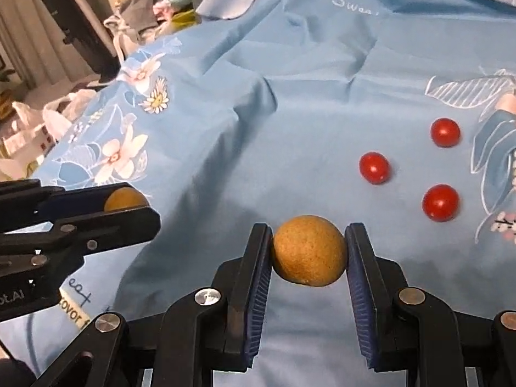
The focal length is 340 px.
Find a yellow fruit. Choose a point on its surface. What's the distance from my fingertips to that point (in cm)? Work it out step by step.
Where the fingertips would meet: pixel (311, 239), depth ≈ 12.9 cm
Yellow fruit: pixel (309, 253), depth ≈ 10.3 cm
Ahead = object depth - fingertip depth = 10.3 - 12.9 = -2.6 cm
Right of the fingertips ≈ -0.1 cm
Down from the fingertips ≈ -0.3 cm
Straight-line distance = √(ahead² + right² + down²) = √((-2.6)² + (-0.1)² + (-0.3)²) = 2.6 cm
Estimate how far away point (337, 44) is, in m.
0.425
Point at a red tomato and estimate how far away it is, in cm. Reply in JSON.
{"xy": [440, 201], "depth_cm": 24.2}
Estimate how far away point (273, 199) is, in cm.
29.8
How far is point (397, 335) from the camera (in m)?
0.069
